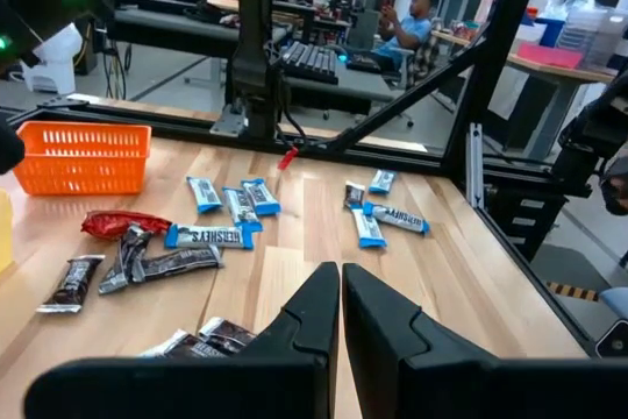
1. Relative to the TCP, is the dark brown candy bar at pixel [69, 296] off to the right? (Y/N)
N
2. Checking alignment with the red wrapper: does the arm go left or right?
left
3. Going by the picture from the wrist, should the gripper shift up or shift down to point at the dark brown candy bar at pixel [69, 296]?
down
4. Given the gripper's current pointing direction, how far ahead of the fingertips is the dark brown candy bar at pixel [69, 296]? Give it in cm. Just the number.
16.9
